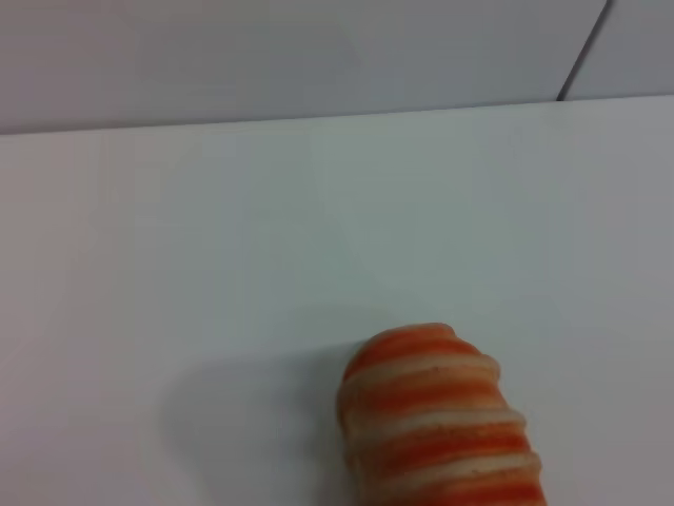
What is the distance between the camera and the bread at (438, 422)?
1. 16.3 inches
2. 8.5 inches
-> 2
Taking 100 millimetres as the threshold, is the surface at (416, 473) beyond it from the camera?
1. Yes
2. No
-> 1
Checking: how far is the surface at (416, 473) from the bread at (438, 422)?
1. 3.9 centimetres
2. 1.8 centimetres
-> 2
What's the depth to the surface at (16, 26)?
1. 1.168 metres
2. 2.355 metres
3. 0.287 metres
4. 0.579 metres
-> 3
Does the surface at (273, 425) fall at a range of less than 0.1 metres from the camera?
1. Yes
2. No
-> 2
